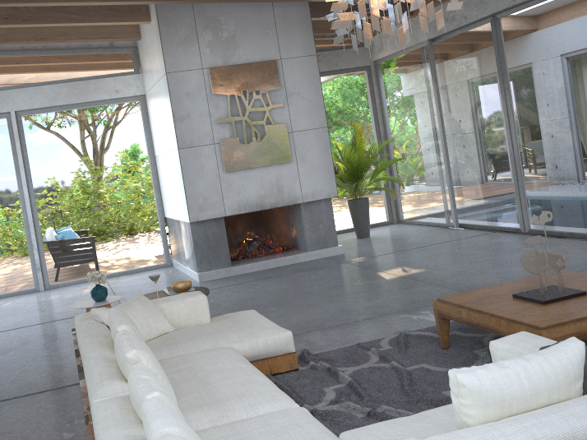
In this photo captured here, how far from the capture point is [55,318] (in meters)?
8.19

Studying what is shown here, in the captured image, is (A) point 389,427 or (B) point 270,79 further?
(B) point 270,79

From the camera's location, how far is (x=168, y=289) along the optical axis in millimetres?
6170

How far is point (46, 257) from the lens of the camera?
35.0 feet

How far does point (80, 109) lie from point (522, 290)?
310 inches

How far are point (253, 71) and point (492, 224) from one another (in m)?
3.79

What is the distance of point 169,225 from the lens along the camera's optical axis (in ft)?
36.1

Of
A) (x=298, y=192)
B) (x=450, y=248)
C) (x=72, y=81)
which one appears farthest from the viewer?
(x=72, y=81)

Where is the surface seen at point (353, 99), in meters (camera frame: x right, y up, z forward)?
(0.99, 2.00, 12.16)

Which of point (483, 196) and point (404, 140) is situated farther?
point (404, 140)

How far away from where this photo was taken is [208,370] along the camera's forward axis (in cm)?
408

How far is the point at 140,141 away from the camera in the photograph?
36.3 ft

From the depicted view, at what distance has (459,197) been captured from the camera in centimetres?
1065

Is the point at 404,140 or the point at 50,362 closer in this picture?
the point at 50,362

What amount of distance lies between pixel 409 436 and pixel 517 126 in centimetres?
695

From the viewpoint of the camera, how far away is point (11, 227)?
10.5 metres

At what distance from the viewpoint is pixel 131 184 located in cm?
1104

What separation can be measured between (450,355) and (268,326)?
121cm

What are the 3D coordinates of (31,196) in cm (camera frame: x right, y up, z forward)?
(-387, 35, 1053)

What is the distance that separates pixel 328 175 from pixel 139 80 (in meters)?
3.43

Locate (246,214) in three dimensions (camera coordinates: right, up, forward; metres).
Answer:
(-0.75, 0.09, 11.58)

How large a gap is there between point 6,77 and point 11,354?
5.26 meters

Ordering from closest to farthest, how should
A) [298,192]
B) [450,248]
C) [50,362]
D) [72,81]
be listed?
1. [50,362]
2. [450,248]
3. [298,192]
4. [72,81]
